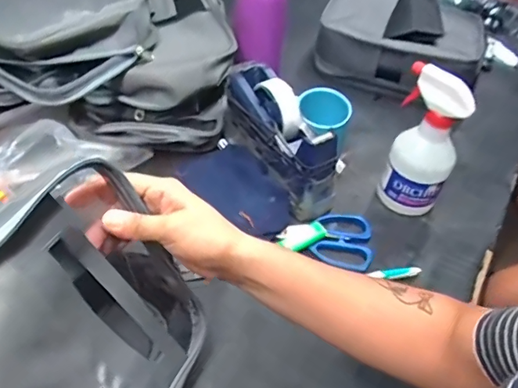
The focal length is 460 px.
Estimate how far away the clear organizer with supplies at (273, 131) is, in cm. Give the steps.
Endpoints: (227, 78), (334, 196)
Physical size ≈ 21.0 cm
Apparent size = √((334 - 227)² + (196 - 78)²) = 159 px
Distance from the camera = focal length × physical size / apparent size = 460 × 21.0 / 159 = 60.8 cm
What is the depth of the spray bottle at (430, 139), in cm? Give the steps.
Endpoints: (448, 71), (406, 215)
Physical size ≈ 18.7 cm
Apparent size = √((448 - 406)² + (215 - 71)²) = 150 px
Distance from the camera = focal length × physical size / apparent size = 460 × 18.7 / 150 = 57.3 cm
